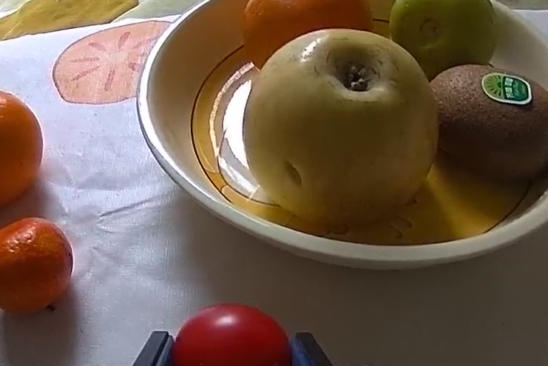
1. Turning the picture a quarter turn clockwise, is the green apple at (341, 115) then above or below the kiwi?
Above.
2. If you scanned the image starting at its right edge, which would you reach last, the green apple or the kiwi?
The green apple.
